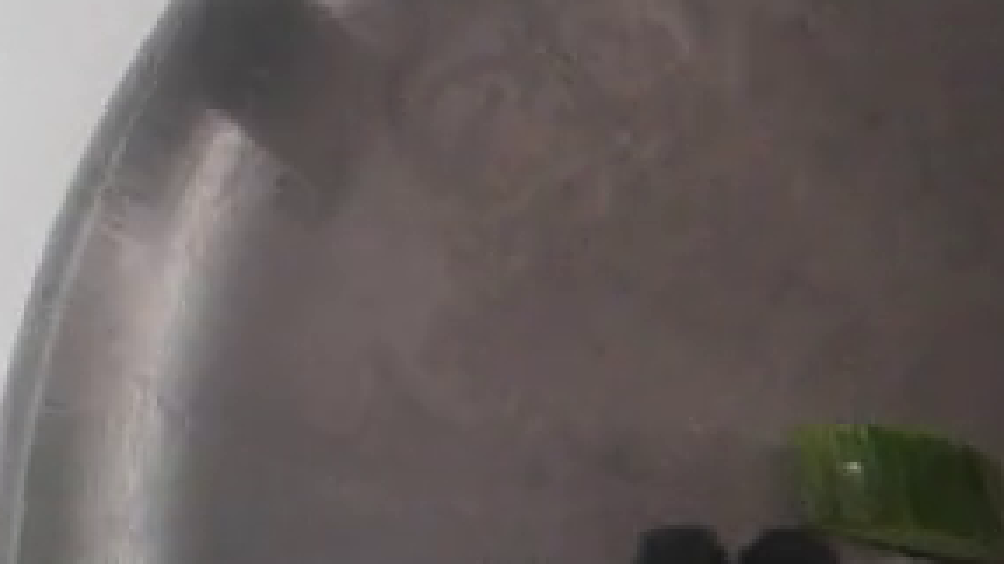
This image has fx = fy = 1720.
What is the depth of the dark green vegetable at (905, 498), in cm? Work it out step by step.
True size ≈ 1.4 cm
Opposite edges: (896, 547), (919, 431)
Size in the image = √((919 − 896)² + (547 − 431)²) = 118 px
Distance from the camera = focal length × true size / size in the image = 1720 × 1.4 / 118 = 20.4 cm
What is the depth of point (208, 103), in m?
0.22
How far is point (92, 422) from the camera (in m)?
0.21
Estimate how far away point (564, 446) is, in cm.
22.0
